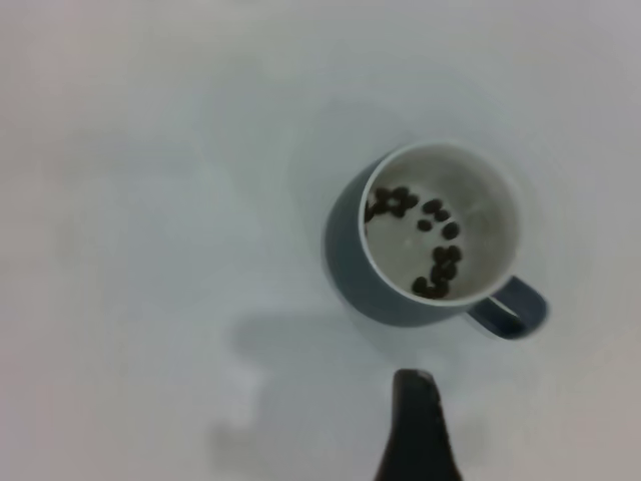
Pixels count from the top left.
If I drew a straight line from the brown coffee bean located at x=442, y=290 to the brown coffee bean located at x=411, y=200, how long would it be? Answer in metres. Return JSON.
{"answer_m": 0.052}
